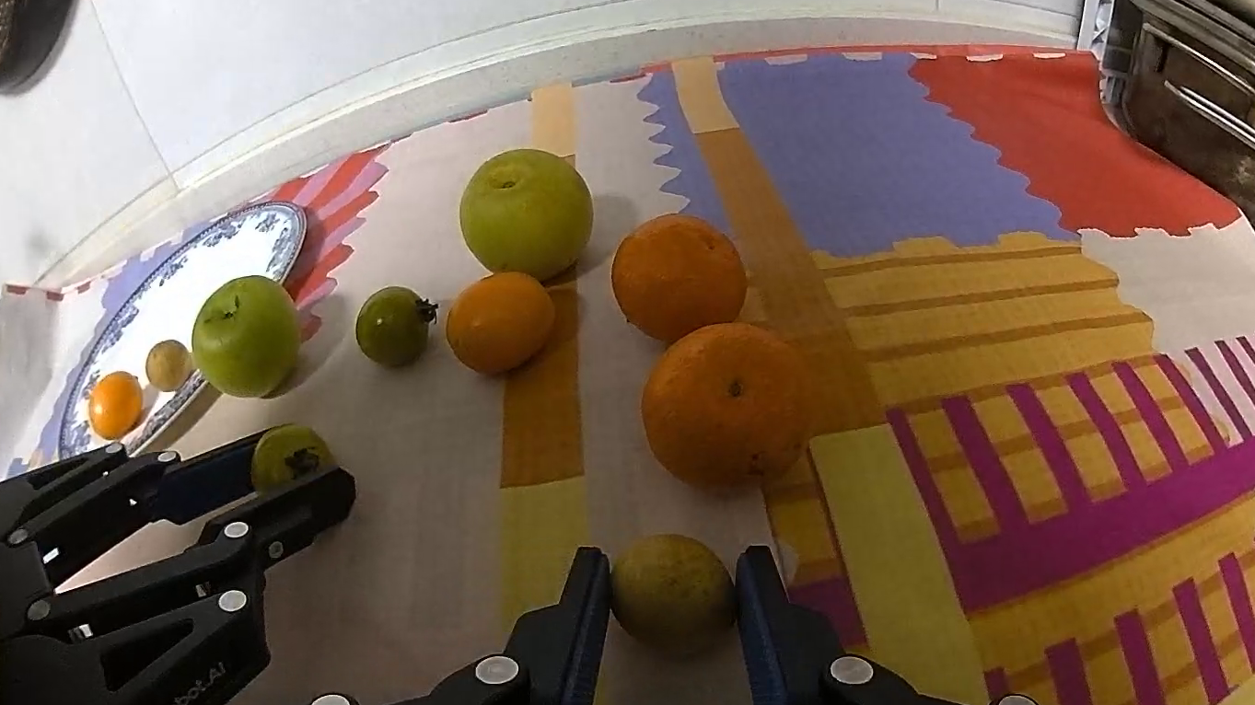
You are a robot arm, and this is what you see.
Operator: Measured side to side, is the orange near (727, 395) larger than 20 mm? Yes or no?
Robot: Yes.
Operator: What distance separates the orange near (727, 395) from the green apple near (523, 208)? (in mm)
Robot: 103
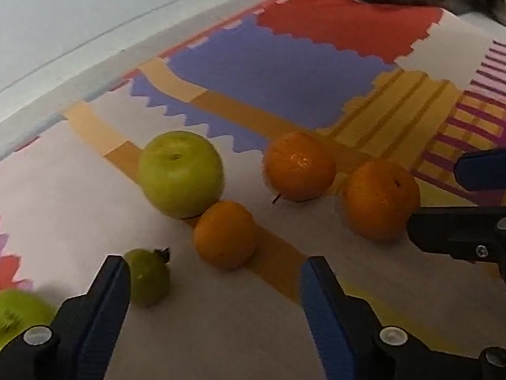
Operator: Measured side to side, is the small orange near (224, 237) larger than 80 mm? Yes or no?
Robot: No.
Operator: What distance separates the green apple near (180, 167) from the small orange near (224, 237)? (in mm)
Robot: 44
